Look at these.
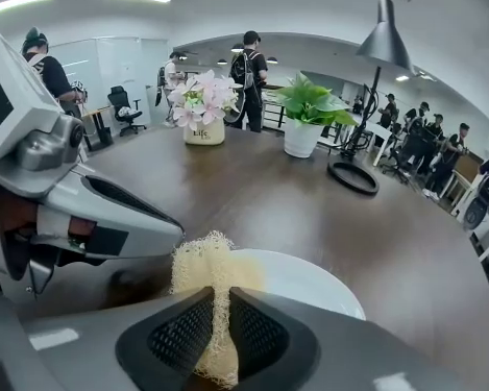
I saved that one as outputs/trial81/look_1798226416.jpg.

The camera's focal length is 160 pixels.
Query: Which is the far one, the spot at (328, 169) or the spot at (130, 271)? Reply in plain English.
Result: Probably the spot at (328, 169).
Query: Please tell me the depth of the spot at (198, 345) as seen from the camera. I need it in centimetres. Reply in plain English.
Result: Close to 6.9 cm.
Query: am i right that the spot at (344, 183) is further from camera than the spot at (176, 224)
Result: Yes
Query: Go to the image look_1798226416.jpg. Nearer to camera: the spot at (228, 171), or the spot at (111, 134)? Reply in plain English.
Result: The spot at (228, 171) sits closer.
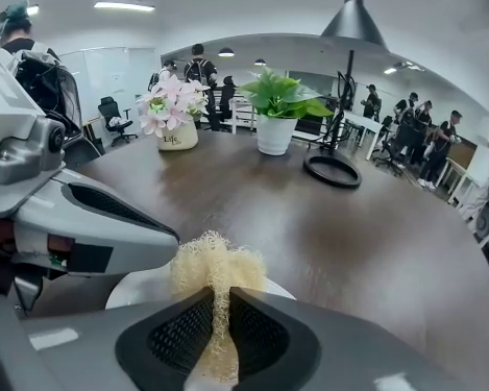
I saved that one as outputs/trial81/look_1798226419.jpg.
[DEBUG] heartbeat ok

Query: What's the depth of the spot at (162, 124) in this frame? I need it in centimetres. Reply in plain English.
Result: Roughly 31.4 cm from the viewpoint.
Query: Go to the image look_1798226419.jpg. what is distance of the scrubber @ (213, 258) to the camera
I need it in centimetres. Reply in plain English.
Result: Maybe 10.4 cm.
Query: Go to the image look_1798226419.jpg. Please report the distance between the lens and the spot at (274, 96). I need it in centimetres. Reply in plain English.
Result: Looks like 33.6 cm.
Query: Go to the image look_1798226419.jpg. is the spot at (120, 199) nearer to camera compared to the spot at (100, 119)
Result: Yes
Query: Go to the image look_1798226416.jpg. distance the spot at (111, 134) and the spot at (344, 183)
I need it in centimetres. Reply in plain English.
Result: 450.8 cm or so.
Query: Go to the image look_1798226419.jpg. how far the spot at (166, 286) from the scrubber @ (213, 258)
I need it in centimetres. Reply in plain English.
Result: About 5.9 cm, straight-line.
